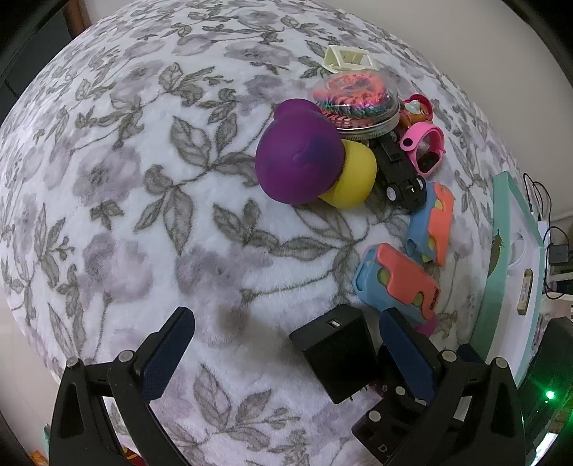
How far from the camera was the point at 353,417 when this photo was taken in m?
0.13

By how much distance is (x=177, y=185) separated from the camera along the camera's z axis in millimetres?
135

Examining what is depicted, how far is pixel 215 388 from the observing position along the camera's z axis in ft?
0.39

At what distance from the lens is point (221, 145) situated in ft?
0.47

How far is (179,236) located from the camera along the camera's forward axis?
0.13m

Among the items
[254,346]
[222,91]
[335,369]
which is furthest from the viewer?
[222,91]

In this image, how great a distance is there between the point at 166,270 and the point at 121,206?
0.202 ft

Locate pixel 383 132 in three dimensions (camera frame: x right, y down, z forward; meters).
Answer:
(0.070, -0.080, 0.130)

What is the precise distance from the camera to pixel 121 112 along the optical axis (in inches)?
5.22

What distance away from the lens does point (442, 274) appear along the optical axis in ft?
0.53

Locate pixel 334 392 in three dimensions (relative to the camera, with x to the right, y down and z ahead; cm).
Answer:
(2.9, 8.7, 10.8)

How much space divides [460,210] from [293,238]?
0.19 meters

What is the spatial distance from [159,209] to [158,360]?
0.328ft

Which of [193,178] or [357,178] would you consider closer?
[357,178]

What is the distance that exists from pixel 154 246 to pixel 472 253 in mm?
294

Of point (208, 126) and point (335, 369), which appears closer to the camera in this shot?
point (335, 369)

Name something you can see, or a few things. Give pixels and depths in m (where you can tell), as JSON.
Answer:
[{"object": "black toy car", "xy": [399, 172], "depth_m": 0.141}, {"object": "black charger block", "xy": [337, 358], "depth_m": 0.109}, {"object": "pink watch", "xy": [424, 145]}, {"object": "purple ball", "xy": [299, 152], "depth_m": 0.096}]

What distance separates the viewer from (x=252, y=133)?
15.0cm
